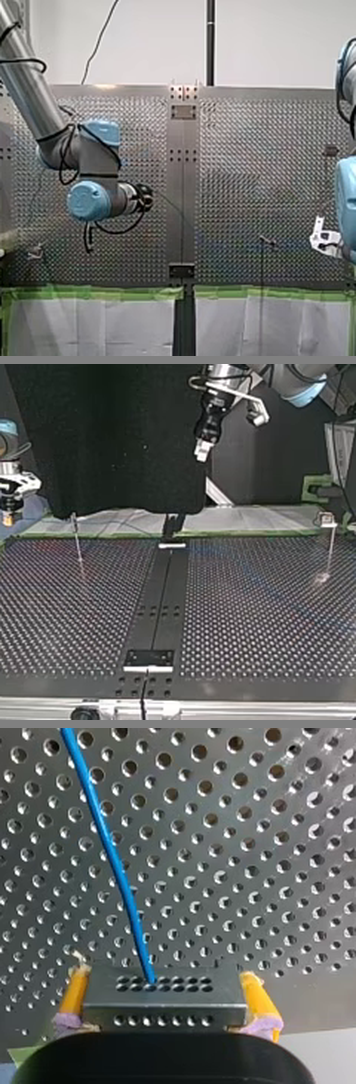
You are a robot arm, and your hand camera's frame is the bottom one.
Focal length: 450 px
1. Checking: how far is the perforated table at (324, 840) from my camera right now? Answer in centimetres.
About 27.8 centimetres
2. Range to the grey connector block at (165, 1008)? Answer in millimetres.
About 110 millimetres
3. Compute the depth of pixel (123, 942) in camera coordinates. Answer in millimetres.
About 327 millimetres
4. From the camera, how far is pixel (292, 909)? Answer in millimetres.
About 306 millimetres
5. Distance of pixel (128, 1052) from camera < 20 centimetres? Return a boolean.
True
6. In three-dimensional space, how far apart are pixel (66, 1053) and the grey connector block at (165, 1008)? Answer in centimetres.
About 3.6 centimetres
